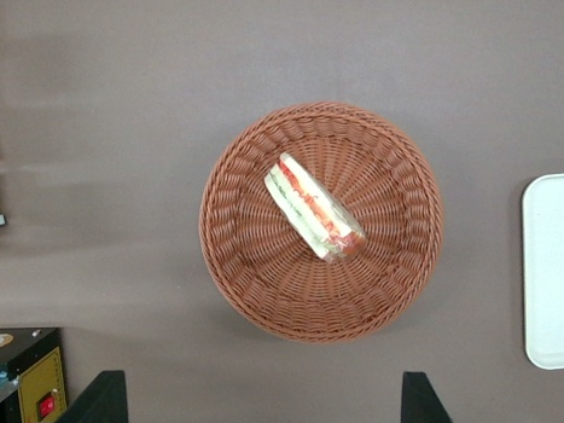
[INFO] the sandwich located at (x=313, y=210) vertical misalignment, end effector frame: up by 0.012 meters
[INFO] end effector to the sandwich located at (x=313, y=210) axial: 0.361 meters
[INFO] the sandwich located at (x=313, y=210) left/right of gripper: right
